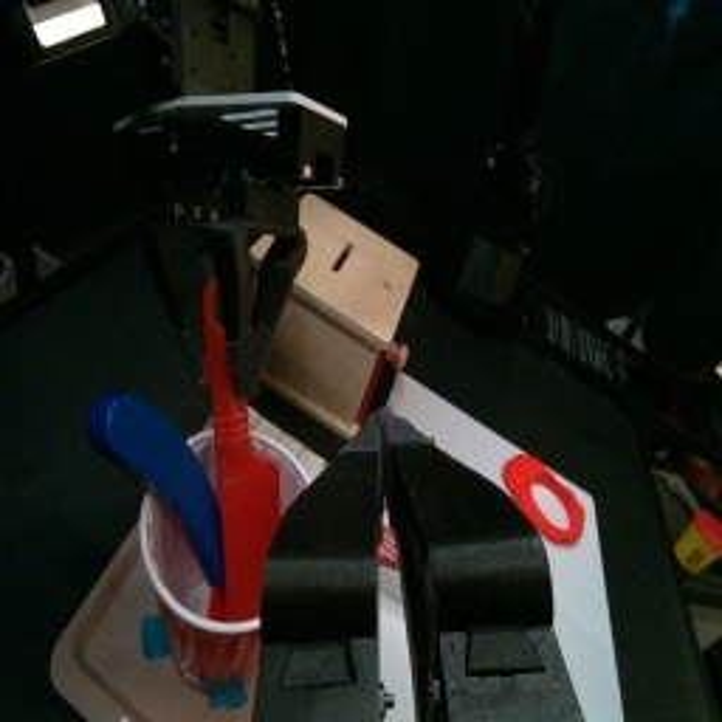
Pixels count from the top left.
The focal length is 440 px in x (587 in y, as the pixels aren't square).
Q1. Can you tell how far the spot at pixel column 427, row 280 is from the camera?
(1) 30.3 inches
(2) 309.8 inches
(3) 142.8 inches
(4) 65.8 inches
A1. 1

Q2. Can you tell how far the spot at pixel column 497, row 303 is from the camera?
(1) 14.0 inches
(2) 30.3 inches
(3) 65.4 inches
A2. 2

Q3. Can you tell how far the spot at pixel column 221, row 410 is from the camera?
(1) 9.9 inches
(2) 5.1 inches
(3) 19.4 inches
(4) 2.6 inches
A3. 1

